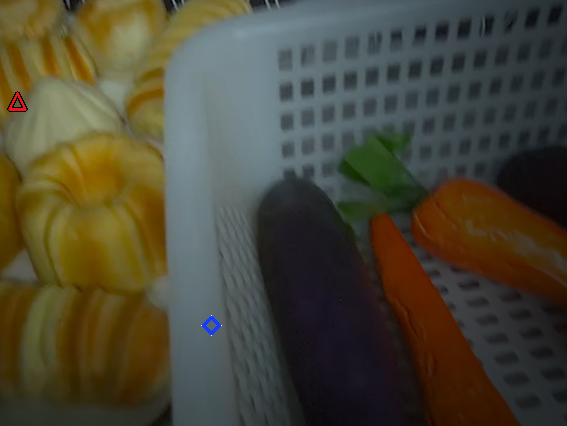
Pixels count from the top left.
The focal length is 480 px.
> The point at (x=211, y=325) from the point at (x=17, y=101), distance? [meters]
about 0.235 metres
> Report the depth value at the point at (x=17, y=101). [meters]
about 0.279 metres
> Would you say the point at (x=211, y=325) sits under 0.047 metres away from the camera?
no
